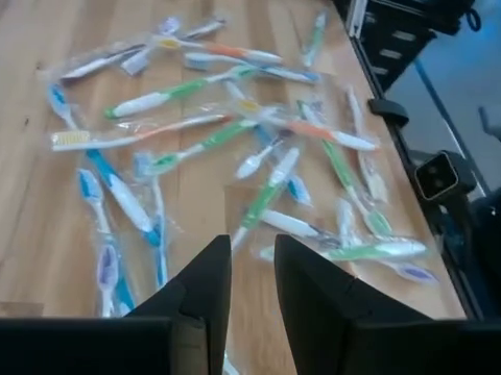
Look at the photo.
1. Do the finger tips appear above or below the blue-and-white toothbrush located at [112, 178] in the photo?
below
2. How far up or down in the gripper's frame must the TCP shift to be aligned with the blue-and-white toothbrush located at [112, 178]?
down 31 mm
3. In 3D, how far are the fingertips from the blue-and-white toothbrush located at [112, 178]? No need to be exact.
202 mm
